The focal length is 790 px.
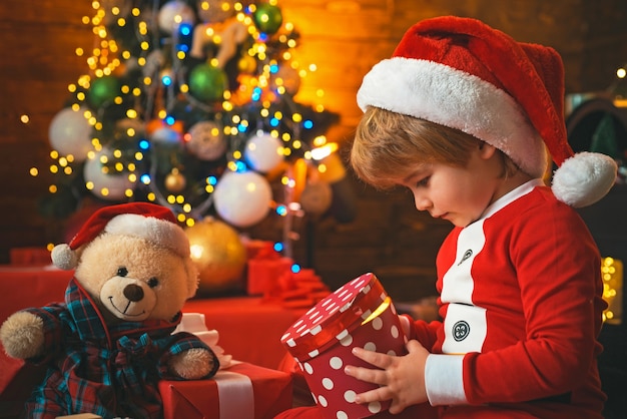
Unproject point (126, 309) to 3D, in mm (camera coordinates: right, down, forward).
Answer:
(-357, 191, 1506)

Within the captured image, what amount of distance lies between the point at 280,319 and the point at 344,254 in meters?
1.29

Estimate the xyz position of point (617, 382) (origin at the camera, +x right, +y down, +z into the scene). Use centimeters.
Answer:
(82, 47, 213)

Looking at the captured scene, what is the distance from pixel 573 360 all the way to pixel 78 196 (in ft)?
6.42

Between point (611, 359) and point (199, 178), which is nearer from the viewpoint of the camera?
point (611, 359)

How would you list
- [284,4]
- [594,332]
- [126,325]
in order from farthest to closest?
1. [284,4]
2. [126,325]
3. [594,332]

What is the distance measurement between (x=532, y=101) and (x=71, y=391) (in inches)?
38.1

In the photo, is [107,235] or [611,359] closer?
[107,235]

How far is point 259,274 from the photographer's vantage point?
2568 mm

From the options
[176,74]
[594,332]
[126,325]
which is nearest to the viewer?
[594,332]

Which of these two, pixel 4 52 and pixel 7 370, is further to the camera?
pixel 4 52

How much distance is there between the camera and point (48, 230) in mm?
2922

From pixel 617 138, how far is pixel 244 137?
4.18 feet

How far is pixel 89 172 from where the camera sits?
2520 mm

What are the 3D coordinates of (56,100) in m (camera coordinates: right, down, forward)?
(-0.97, -0.41, 2.98)

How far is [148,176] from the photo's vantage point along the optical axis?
254 cm

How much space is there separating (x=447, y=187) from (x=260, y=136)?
1.44 m

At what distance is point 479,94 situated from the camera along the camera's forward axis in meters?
1.17

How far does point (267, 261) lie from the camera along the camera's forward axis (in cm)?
260

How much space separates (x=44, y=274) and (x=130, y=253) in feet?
1.71

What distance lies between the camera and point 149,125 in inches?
102

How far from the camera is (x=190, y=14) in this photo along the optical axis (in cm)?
260

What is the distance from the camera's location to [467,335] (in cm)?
119
